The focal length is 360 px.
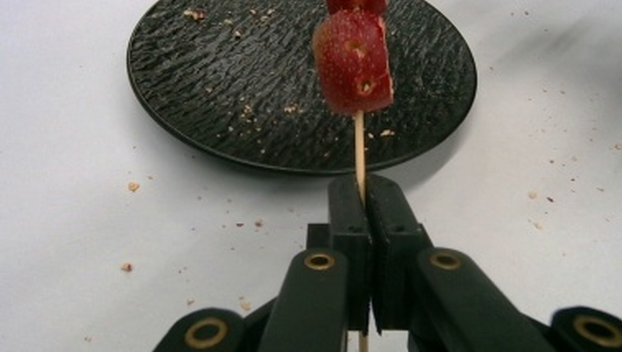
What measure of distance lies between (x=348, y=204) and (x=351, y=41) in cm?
4.0

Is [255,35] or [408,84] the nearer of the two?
[408,84]

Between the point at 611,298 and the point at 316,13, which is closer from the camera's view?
the point at 611,298

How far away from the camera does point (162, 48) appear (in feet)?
0.705

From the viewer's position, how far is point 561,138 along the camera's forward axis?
0.712 feet

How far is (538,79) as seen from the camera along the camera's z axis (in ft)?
0.830

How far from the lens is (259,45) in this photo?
0.782 ft

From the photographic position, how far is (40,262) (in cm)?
15.3

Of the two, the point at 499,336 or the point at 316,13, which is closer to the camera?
the point at 499,336

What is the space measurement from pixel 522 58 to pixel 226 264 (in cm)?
26.1

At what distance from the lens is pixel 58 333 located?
13.7cm

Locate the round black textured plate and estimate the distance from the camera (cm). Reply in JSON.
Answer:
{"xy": [222, 86], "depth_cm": 20.9}

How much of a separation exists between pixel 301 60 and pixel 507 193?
14.7 centimetres

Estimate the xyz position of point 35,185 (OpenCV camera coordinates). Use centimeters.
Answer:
(-13.3, 0.4, 17.5)

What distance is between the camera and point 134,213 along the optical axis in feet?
0.556

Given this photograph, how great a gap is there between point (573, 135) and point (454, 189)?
100 mm

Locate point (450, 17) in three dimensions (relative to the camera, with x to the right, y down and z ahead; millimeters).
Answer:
(116, -133, 297)

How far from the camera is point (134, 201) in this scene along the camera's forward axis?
0.567 ft
